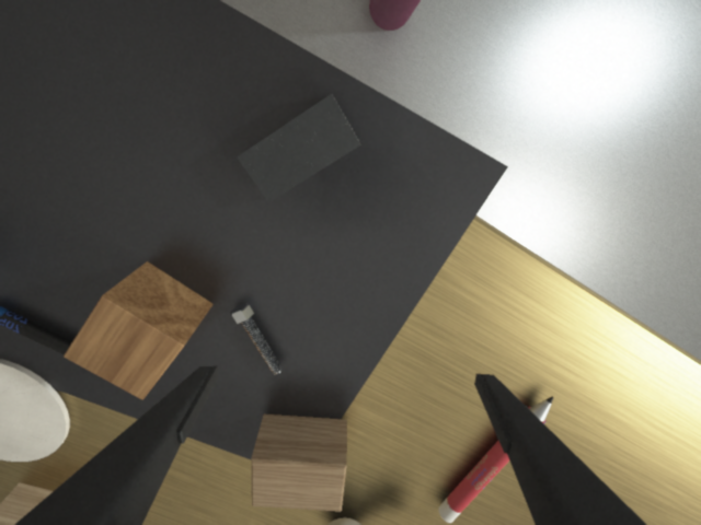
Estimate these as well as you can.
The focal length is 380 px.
The estimated distance from the marker seen at (x=483, y=473) to the pen seen at (x=34, y=331) is 34.4cm.
The distance from the camera to the pen seen at (x=34, y=331) is 25.7cm.
The distance between the camera and the spot at pixel (x=647, y=168) comes out to 92.0cm.
Seen from the camera, the marker seen at (x=483, y=473) lies at a depth of 30.4cm.
The range from the camera to the bolt seen at (x=255, y=336) is 25.8cm.
The camera is separated from the block seen at (x=138, y=329) by 20.9cm.
The distance separating the bolt seen at (x=255, y=336) and the block seen at (x=138, y=329) is roughly 7.3cm.
